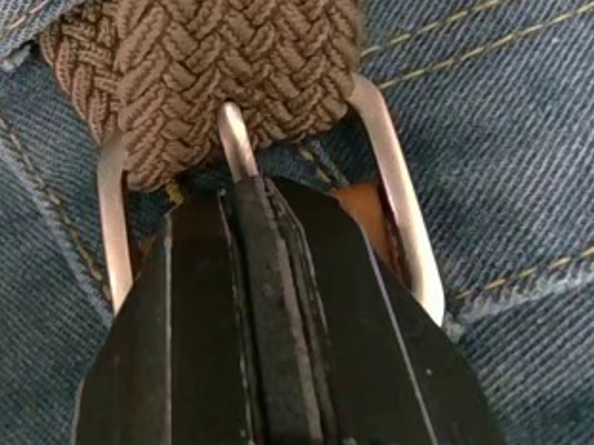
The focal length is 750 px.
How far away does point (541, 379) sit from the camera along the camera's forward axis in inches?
3.64

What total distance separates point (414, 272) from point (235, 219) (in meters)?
0.022

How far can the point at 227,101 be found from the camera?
87 millimetres

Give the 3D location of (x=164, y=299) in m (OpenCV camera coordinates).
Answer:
(-0.012, 0.007, 0.067)

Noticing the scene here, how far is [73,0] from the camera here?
0.090 meters

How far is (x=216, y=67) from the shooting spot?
0.084 metres

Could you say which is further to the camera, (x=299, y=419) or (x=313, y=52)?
(x=313, y=52)

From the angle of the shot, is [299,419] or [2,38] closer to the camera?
[299,419]

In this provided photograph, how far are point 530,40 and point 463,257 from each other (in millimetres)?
30

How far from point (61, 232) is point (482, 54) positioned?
0.061 meters

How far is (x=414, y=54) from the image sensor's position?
102 millimetres

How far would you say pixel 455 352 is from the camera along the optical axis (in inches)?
2.70

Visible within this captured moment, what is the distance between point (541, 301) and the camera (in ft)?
0.305

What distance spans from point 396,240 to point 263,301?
26 millimetres

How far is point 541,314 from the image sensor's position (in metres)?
0.093

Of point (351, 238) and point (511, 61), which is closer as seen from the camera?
point (351, 238)

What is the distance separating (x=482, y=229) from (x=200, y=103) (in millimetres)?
38

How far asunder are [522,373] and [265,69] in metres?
0.047

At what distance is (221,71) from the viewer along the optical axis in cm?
8.4

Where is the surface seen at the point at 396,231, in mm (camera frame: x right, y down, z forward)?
(11, 1, 87)

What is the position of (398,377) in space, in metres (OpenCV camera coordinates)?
(0.008, 0.012, 0.064)
